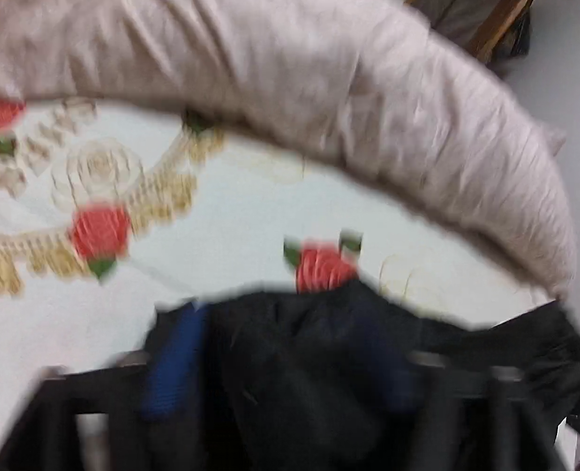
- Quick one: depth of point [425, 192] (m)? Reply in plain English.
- The depth of point [425, 192] is 0.446m.
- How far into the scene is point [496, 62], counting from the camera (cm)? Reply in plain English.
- The estimated depth of point [496, 62] from the camera is 176.3cm.
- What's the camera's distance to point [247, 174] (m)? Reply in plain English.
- Point [247, 174] sits 0.348m from the camera.
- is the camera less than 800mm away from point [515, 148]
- Yes
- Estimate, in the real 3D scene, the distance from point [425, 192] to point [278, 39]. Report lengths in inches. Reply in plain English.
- The vector from point [425, 192] to point [278, 39] has a length of 13.0in.
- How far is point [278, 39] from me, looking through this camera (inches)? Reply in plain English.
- Point [278, 39] has a depth from the camera of 11.5in.
